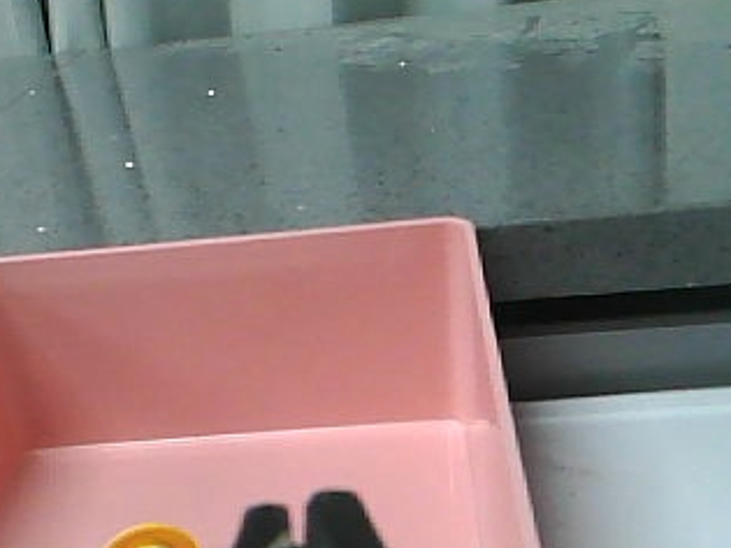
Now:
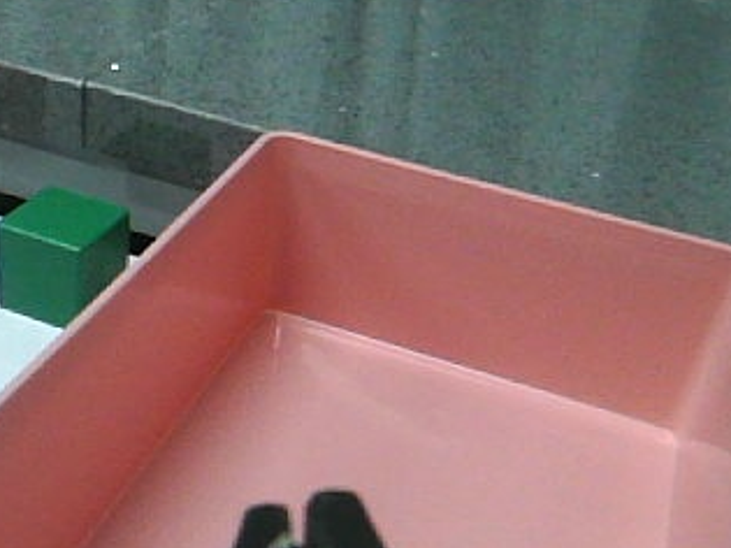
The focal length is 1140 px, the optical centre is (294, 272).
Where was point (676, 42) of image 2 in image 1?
[357, 97]
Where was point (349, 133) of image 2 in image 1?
[50, 245]
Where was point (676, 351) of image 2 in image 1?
[427, 338]
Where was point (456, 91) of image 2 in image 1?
[155, 187]
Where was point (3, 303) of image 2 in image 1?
out of view
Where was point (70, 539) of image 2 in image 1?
out of view
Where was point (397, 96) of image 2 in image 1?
[97, 206]
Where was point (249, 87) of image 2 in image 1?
out of view
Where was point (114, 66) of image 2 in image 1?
out of view
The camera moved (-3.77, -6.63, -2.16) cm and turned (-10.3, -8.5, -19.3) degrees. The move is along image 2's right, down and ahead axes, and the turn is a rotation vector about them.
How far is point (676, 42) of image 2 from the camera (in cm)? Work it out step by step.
In image 1: (357, 97)
Lens distortion: small
Without the rotation = (357, 97) rotated by (10.3, 8.5, 19.3) degrees = (628, -61)
Shift in y = -61 - 42 = -103 px
Pixels from centre = -61 - 272 = -333 px
Depth = (focal length × move down - pixels from centre × move ahead) / shift = (1140 × (-6.63) - (-333) × (-2.16)) / (-103) = (-7558.2 - 719.28) / (-103) = -8277.48 / (-103) = 80.4 cm
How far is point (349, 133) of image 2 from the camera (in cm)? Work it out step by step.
In image 1: (50, 245)
Lens distortion: small
Without the rotation = (50, 245) rotated by (10.3, 8.5, 19.3) degrees = (273, -9)
Shift in y = -9 - 133 = -142 px
Pixels from centre = -9 - 272 = -281 px
Depth = (focal length × move down - pixels from centre × move ahead) / shift = (1140 × (-6.63) - (-281) × (-2.16)) / (-142) = (-7558.2 - 606.96) / (-142) = -8165.16 / (-142) = 57.5 cm
